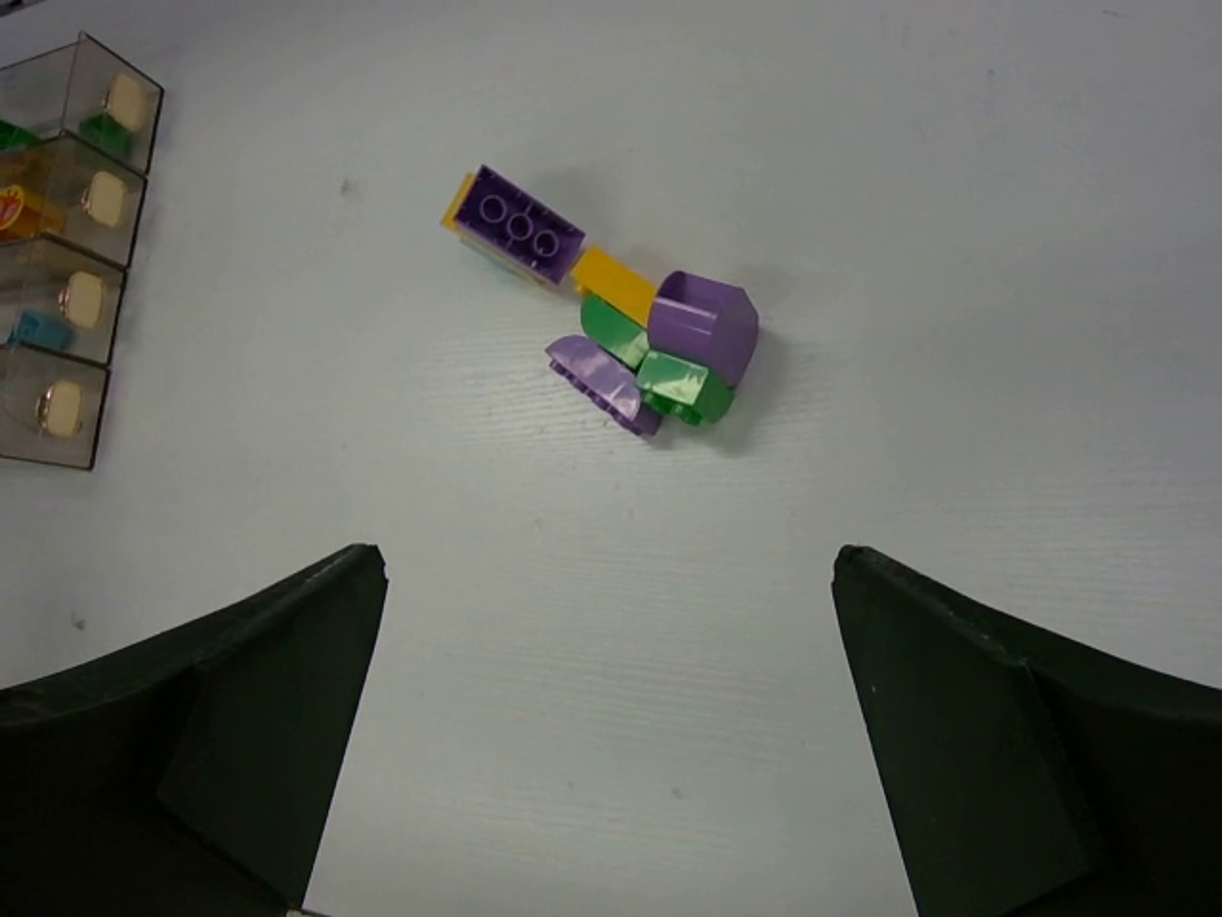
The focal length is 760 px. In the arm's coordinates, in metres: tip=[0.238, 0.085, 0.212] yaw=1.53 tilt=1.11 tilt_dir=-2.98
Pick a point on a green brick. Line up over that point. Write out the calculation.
Green brick: at (676, 386)
Going straight down, the gripper lands at: (786, 592)
Offset right in the picture ≈ -0.035 m
Offset up in the picture ≈ 0.088 m
Picture right, in the arm's axes = (cos(yaw), sin(yaw)) = (cos(1.53), sin(1.53)) = (0.041, 0.999)
Picture up, in the arm's axes = (-sin(yaw), cos(yaw)) = (-0.999, 0.041)
Move = offset right × picture right + offset up × picture up = -0.035 × (0.041, 0.999) + 0.088 × (-0.999, 0.041) = (-0.089, -0.031) m
Goal = tip + move = (0.238, 0.085) + (-0.089, -0.031) = (0.149, 0.054) m
Length of the move = √((-0.089)² + (-0.031)²) = 0.094 m
Already lined up (within 0.02 m)? 0.094 ≥ 0.02, so no
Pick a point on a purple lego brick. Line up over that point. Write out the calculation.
Purple lego brick: at (596, 373)
Going straight down, the gripper lands at: (786, 592)
Offset right in the picture ≈ -0.079 m
Offset up in the picture ≈ 0.105 m
Picture right, in the arm's axes = (cos(yaw), sin(yaw)) = (cos(1.53), sin(1.53)) = (0.041, 0.999)
Picture up, in the arm's axes = (-sin(yaw), cos(yaw)) = (-0.999, 0.041)
Move = offset right × picture right + offset up × picture up = -0.079 × (0.041, 0.999) + 0.105 × (-0.999, 0.041) = (-0.108, -0.075) m
Goal = tip + move = (0.238, 0.085) + (-0.108, -0.075) = (0.130, 0.010) m
Length of the move = √((-0.108)² + (-0.075)²) = 0.131 m
Already lined up (within 0.02 m)? 0.131 ≥ 0.02, so no
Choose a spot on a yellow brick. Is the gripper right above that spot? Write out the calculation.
Yellow brick: at (600, 276)
Going straight down, the gripper lands at: (786, 592)
Offset right in the picture ≈ -0.077 m
Offset up in the picture ≈ 0.155 m
Picture right, in the arm's axes = (cos(yaw), sin(yaw)) = (cos(1.53), sin(1.53)) = (0.041, 0.999)
Picture up, in the arm's axes = (-sin(yaw), cos(yaw)) = (-0.999, 0.041)
Move = offset right × picture right + offset up × picture up = -0.077 × (0.041, 0.999) + 0.155 × (-0.999, 0.041) = (-0.158, -0.071) m
Goal = tip + move = (0.238, 0.085) + (-0.158, -0.071) = (0.080, 0.014) m
Length of the move = √((-0.158)² + (-0.071)²) = 0.173 m
Lined up (within 0.02 m)? 0.173 ≥ 0.02, so no
